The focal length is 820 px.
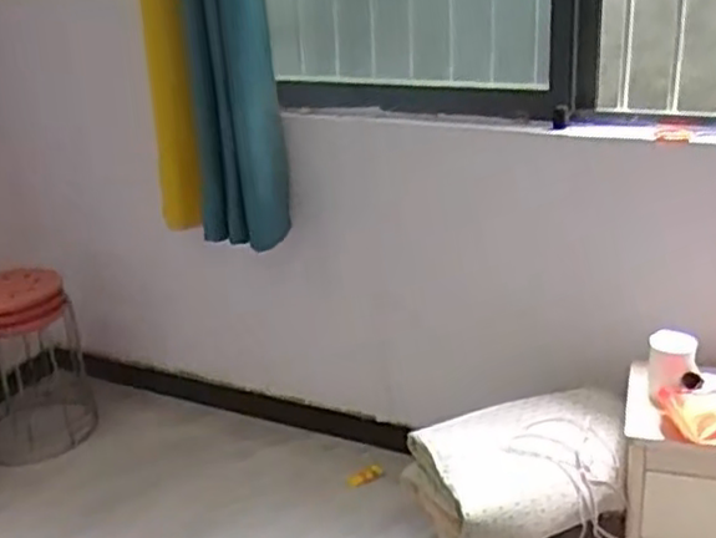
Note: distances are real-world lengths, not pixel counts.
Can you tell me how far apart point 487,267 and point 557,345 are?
0.312 m

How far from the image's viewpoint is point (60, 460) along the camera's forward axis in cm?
232.1

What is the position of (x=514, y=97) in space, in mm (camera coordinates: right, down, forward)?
(337, -368, 1739)

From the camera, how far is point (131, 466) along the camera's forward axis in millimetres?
2306

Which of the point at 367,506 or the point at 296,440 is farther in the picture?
the point at 296,440

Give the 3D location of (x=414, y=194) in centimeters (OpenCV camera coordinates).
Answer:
(14.5, -19.1, 210.4)

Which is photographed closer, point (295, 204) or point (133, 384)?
point (295, 204)

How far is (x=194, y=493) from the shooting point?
2.207m

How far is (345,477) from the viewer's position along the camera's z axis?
86.39 inches

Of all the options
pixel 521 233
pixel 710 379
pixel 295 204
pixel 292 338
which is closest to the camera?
pixel 710 379

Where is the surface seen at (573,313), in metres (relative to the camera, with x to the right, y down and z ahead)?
(0.577, 0.118, 2.177)

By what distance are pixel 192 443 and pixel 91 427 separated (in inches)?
12.35

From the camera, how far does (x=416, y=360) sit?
8.323 ft

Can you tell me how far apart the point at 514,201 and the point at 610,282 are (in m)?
0.326

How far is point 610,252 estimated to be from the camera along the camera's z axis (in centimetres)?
195.6

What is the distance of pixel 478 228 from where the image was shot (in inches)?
82.88

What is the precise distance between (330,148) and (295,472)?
0.878 metres

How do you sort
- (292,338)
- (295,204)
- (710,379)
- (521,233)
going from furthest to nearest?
(292,338)
(295,204)
(521,233)
(710,379)

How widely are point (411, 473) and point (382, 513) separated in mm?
327

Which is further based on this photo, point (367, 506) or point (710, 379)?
point (367, 506)

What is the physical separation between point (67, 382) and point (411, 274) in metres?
1.133

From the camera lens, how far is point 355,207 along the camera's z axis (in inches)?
86.66

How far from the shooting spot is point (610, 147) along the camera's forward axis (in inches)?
66.35
